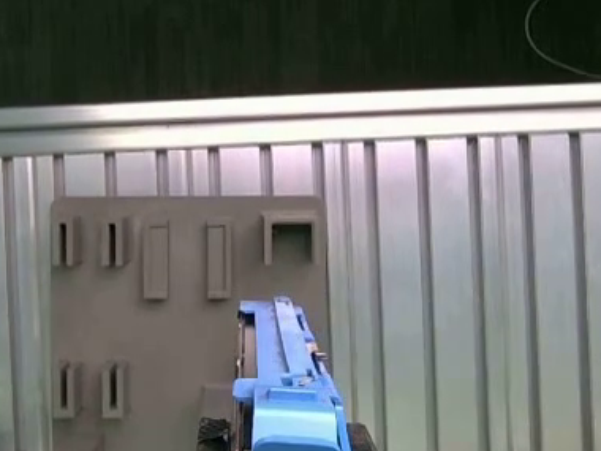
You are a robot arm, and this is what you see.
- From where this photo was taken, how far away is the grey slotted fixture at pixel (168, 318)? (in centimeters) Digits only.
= 46.7
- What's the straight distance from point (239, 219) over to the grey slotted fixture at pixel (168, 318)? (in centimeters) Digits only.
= 9.2
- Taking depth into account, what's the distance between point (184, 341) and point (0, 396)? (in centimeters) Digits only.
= 15.1
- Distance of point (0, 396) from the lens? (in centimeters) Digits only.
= 47.1
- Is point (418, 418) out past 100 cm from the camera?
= no
